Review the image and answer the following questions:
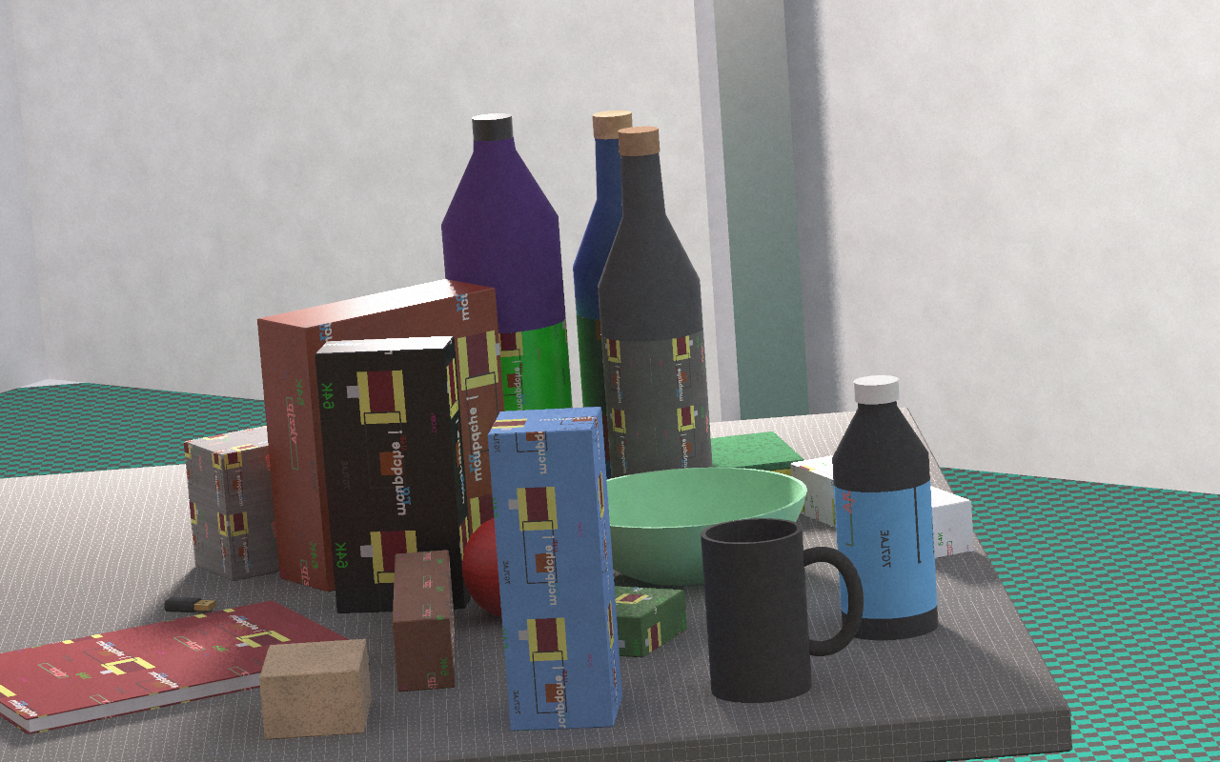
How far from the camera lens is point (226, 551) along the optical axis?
3.155 m

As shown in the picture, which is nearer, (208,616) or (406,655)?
(406,655)

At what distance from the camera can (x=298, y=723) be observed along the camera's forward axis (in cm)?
274.9

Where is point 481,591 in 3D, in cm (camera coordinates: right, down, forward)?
(-8.8, 14.6, 297.2)

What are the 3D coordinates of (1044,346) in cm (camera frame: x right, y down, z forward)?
(63.5, -5.1, 629.8)

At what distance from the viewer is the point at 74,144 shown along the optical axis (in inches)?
291.50

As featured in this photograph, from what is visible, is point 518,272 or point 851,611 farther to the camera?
point 518,272

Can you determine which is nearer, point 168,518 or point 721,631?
point 721,631

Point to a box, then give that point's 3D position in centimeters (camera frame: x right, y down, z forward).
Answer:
(423,621), at (-12.2, 15.8, 282.9)

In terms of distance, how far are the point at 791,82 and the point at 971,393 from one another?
1.781 ft

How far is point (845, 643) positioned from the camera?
2774 millimetres

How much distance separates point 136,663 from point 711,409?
3812mm

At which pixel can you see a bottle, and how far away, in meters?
[651, 328], 3.155 meters

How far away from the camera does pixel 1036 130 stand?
6.228 m

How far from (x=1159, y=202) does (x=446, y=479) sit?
3.259 metres

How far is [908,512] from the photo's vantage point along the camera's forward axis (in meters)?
2.863

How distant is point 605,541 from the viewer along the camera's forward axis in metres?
2.735

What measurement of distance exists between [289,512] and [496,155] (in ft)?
1.018

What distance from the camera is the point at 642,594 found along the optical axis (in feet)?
9.604
